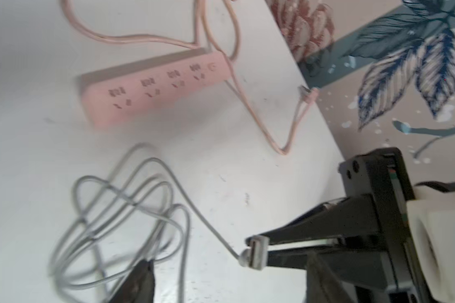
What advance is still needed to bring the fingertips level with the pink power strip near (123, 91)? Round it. 23 centimeters.
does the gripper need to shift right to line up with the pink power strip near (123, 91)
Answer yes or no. No.
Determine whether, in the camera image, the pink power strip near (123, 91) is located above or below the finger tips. Above.
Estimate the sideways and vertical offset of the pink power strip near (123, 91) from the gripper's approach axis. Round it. 11 centimeters left and 3 centimeters down.
